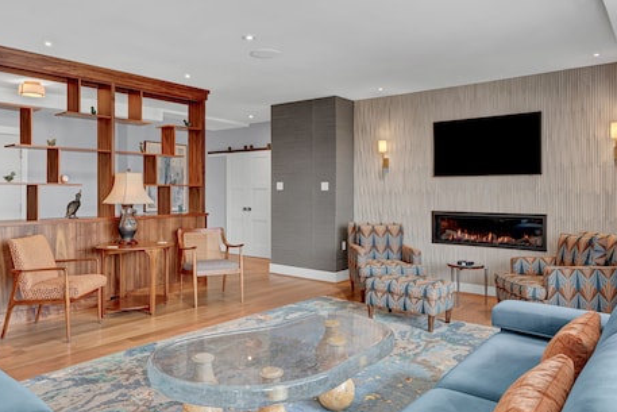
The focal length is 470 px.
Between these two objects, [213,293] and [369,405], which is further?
[213,293]

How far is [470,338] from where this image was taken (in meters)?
4.07

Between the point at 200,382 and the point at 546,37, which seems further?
the point at 546,37

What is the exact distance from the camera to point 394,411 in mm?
2701

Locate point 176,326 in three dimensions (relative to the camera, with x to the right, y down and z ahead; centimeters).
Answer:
(-121, 109, 428)

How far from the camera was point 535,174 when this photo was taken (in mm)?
5576

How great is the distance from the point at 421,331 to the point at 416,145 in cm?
295

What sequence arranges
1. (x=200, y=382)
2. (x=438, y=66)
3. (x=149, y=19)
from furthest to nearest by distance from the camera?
(x=438, y=66) → (x=149, y=19) → (x=200, y=382)

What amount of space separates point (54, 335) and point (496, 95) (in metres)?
5.38

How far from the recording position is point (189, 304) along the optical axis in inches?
201

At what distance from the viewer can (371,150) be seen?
6.80 meters

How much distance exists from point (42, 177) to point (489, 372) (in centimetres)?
649

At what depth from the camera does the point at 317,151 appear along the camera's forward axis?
6.72 m

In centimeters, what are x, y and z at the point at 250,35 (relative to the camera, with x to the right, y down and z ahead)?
(-50, -146, 400)

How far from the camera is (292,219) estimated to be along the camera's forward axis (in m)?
6.96

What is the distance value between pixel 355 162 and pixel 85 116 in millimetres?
3718

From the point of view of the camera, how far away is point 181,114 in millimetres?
7827

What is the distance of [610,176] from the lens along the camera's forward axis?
5130 mm

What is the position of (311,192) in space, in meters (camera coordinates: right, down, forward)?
(0.03, -0.20, 6.76)

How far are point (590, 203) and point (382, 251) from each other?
7.44 ft

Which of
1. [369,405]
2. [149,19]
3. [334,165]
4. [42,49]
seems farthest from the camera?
[334,165]

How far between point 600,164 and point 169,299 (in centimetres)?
488

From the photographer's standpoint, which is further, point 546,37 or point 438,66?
point 438,66
